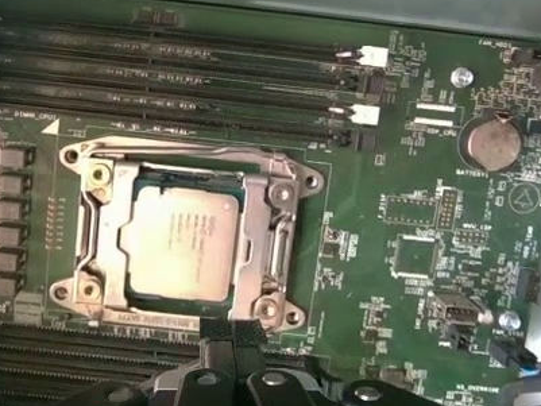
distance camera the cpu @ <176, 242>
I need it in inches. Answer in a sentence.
From the viewpoint of this photo, the cpu @ <176, 242> is 8.2 in away.
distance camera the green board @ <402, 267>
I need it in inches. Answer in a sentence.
From the viewpoint of this photo, the green board @ <402, 267> is 8.6 in away.
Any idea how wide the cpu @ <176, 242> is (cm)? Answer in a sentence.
For the cpu @ <176, 242>, the width is 4.5 cm.
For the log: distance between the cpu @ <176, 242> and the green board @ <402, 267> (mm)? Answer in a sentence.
The Euclidean distance from the cpu @ <176, 242> to the green board @ <402, 267> measures 93 mm.
